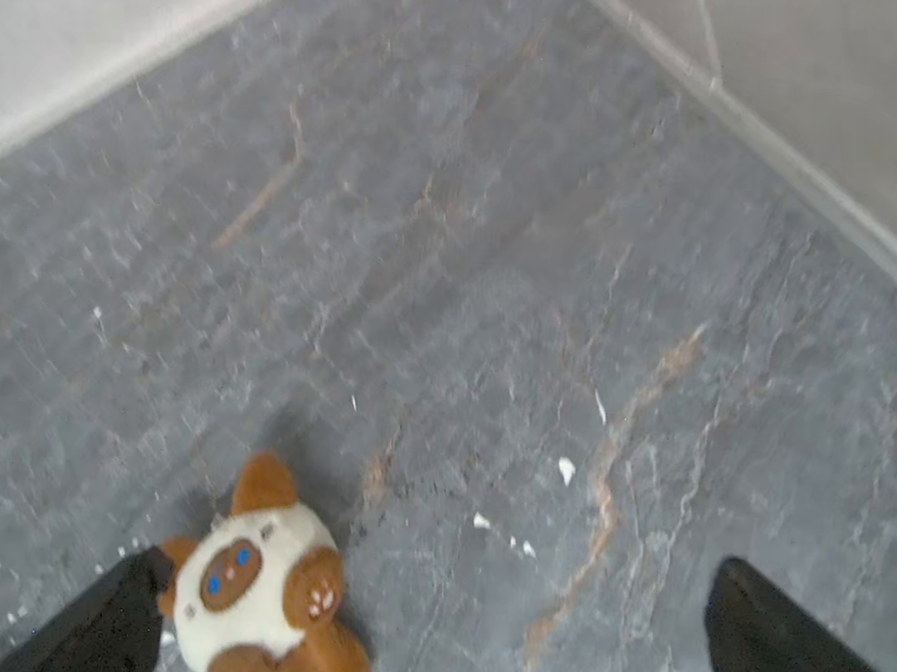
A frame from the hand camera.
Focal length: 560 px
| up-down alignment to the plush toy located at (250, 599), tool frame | 5.4 inches down |
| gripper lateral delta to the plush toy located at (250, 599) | 3.4 inches left |
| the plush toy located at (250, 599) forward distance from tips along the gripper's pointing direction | 3.5 inches |
